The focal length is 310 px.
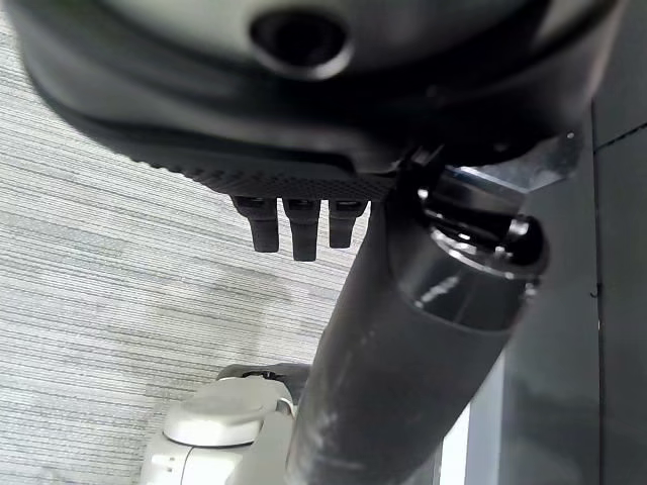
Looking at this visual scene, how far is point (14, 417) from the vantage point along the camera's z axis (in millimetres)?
478

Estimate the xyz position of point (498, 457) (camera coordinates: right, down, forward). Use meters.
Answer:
(0.275, 0.345, 0.520)

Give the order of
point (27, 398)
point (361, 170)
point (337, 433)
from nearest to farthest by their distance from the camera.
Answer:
point (361, 170), point (337, 433), point (27, 398)

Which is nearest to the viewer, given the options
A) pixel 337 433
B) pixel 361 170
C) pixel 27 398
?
pixel 361 170

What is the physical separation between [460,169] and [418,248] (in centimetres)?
1.9

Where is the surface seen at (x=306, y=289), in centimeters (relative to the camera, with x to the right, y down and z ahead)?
(-6.3, 7.2, 62.9)

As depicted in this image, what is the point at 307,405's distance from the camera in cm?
11.0

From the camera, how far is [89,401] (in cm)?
50.9

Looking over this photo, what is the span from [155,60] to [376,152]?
0.04 m

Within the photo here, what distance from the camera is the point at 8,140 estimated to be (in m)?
0.53

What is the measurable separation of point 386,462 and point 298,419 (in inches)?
1.47

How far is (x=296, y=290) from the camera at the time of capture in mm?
623

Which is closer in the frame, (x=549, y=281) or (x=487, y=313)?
(x=487, y=313)

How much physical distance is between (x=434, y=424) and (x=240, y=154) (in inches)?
3.64

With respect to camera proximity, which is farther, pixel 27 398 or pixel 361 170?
pixel 27 398

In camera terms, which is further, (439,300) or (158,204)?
(158,204)

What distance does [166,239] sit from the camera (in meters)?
0.57

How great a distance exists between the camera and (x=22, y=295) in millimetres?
508

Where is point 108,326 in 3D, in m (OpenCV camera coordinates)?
(-0.394, 0.124, 0.529)

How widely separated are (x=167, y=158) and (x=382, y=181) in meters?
0.05

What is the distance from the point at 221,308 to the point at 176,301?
0.08m

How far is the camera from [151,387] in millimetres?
538

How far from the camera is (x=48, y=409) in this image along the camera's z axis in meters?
0.49
